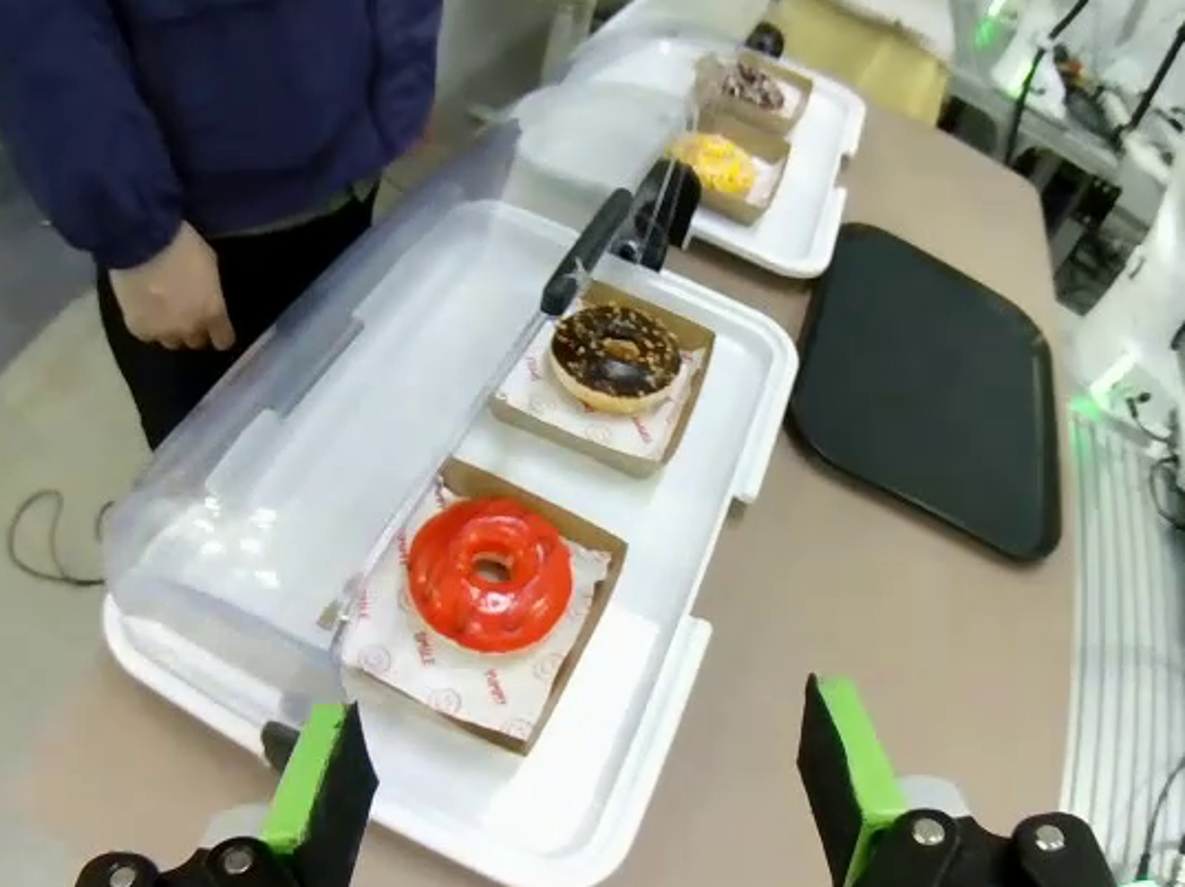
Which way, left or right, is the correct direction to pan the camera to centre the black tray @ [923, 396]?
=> right
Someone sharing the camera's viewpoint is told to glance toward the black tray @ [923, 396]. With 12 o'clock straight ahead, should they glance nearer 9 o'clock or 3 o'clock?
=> 3 o'clock
